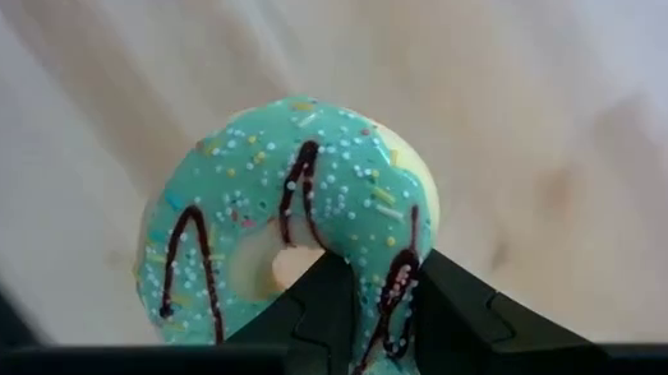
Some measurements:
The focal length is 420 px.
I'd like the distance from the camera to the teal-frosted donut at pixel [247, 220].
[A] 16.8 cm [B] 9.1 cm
B
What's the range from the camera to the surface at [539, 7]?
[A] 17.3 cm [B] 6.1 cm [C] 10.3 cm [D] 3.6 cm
A
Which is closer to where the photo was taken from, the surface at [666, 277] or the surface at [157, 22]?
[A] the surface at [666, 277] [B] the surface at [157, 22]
B
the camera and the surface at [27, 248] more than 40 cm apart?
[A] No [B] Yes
A
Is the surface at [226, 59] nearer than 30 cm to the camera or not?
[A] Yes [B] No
A
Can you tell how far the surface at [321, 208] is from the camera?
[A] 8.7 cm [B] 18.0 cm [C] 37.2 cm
A
